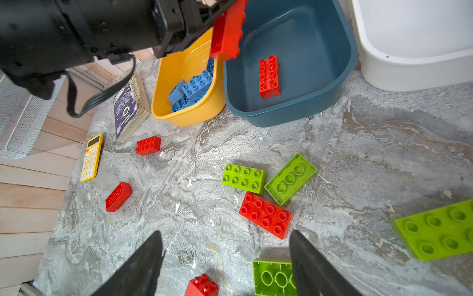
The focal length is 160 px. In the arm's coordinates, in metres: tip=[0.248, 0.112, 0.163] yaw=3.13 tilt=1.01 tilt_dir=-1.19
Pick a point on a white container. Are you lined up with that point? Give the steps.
White container: at (414, 36)
Where the gripper would land if it went straight down: (279, 231)
Offset right in the picture ≈ 0.194 m
Offset up in the picture ≈ 0.206 m
Picture right, in the arm's axes = (cos(yaw), sin(yaw)) = (cos(3.13), sin(3.13)) = (-1.000, 0.012)
Picture up, in the arm's axes = (-sin(yaw), cos(yaw)) = (-0.012, -1.000)
Move = offset right × picture right + offset up × picture up = 0.194 × (-1.000, 0.012) + 0.206 × (-0.012, -1.000) = (-0.196, -0.204) m
Target = tip + move = (0.248, 0.112) + (-0.196, -0.204) = (0.052, -0.092) m
Distance to move = √((-0.196)² + (-0.204)²) = 0.283 m
Lined up (within 0.02 m)? 0.283 ≥ 0.02, so no
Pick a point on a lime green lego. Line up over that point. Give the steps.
Lime green lego: at (294, 175)
Where the gripper would land if it went straight down: (279, 231)
Offset right in the picture ≈ 0.026 m
Offset up in the picture ≈ 0.062 m
Picture right, in the arm's axes = (cos(yaw), sin(yaw)) = (cos(3.13), sin(3.13)) = (-1.000, 0.012)
Picture up, in the arm's axes = (-sin(yaw), cos(yaw)) = (-0.012, -1.000)
Move = offset right × picture right + offset up × picture up = 0.026 × (-1.000, 0.012) + 0.062 × (-0.012, -1.000) = (-0.027, -0.062) m
Target = tip + move = (0.248, 0.112) + (-0.027, -0.062) = (0.221, 0.050) m
Distance to move = √((-0.027)² + (-0.062)²) = 0.068 m
Lined up before moving (within 0.02 m)? 0.068 ≥ 0.02, so no
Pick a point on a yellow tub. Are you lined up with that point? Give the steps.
Yellow tub: at (184, 64)
Where the gripper would land if it went straight down: (279, 231)
Offset right in the picture ≈ -0.199 m
Offset up in the picture ≈ 0.381 m
Picture right, in the arm's axes = (cos(yaw), sin(yaw)) = (cos(3.13), sin(3.13)) = (-1.000, 0.012)
Picture up, in the arm's axes = (-sin(yaw), cos(yaw)) = (-0.012, -1.000)
Move = offset right × picture right + offset up × picture up = -0.199 × (-1.000, 0.012) + 0.381 × (-0.012, -1.000) = (0.194, -0.383) m
Target = tip + move = (0.248, 0.112) + (0.194, -0.383) = (0.442, -0.271) m
Distance to move = √(0.194² + (-0.383)²) = 0.429 m
Lined up (within 0.02 m)? 0.429 ≥ 0.02, so no
